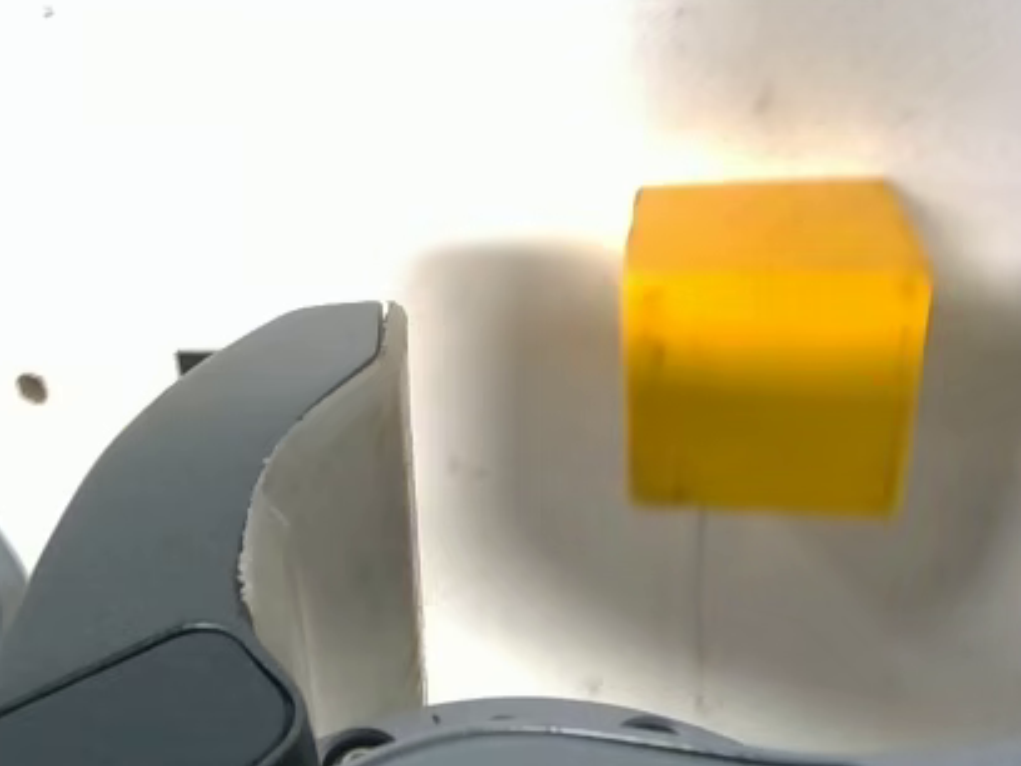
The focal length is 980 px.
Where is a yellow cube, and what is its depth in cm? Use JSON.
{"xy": [772, 344], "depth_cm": 13.9}
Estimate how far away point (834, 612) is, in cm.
20.6
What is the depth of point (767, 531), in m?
0.201
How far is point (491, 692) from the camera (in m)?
0.245
